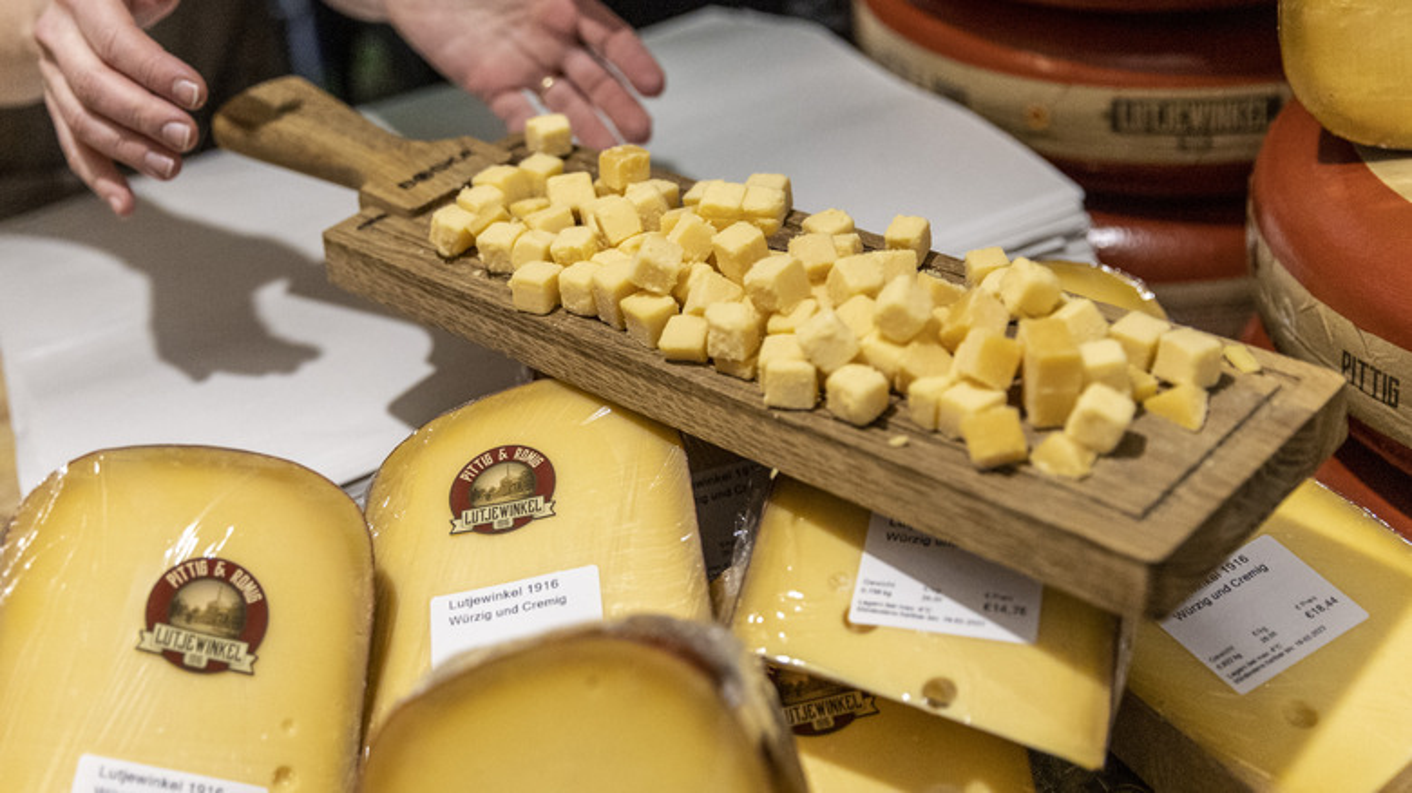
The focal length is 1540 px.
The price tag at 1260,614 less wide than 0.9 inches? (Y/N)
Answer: N
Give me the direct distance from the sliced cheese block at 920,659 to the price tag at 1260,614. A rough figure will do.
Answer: approx 6 inches
